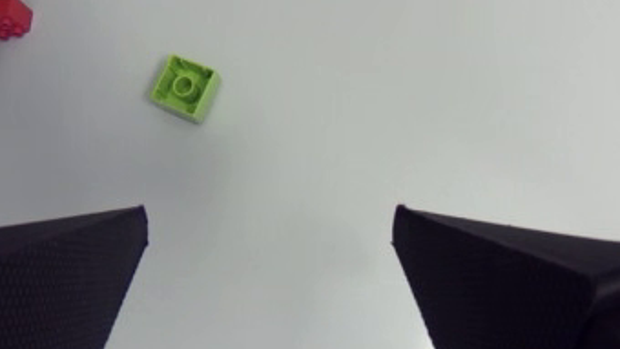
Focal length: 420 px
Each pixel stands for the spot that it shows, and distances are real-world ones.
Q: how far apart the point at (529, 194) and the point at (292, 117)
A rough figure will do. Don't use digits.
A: seventeen centimetres
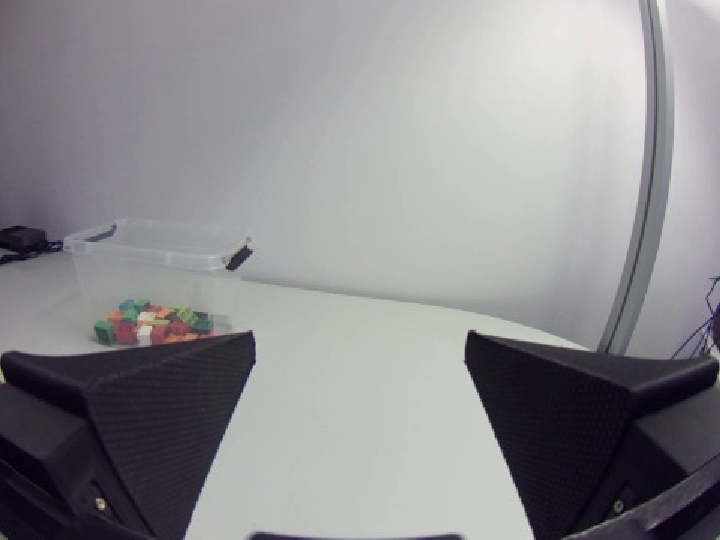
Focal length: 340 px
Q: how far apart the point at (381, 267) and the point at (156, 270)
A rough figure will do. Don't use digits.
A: fifty-two centimetres
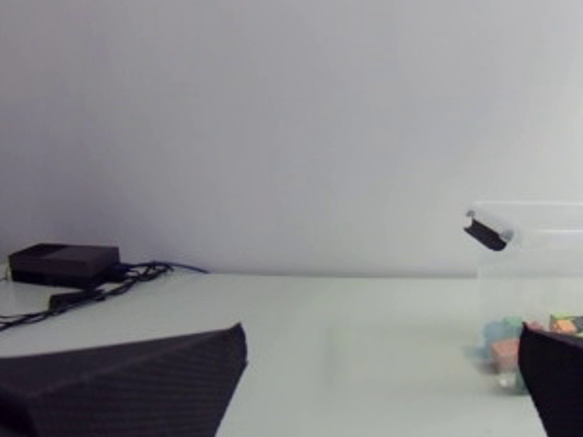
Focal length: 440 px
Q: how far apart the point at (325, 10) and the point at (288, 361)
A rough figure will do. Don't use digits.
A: fifty-nine centimetres
